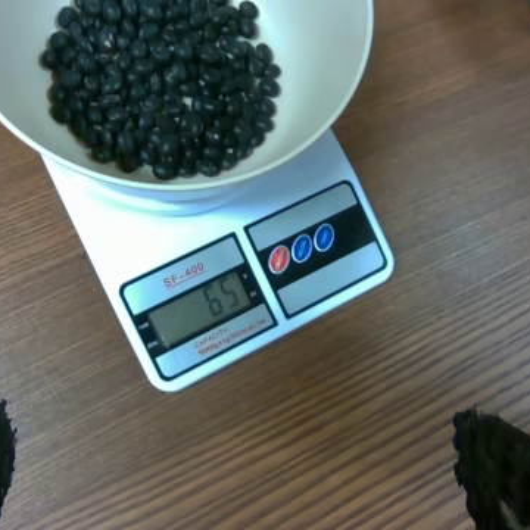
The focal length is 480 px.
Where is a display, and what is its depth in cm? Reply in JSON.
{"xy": [217, 301], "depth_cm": 25.4}
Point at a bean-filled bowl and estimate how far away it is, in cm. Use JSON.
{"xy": [171, 96], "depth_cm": 23.9}
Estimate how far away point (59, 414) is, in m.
0.253
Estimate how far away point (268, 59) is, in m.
0.256
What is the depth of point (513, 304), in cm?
29.9
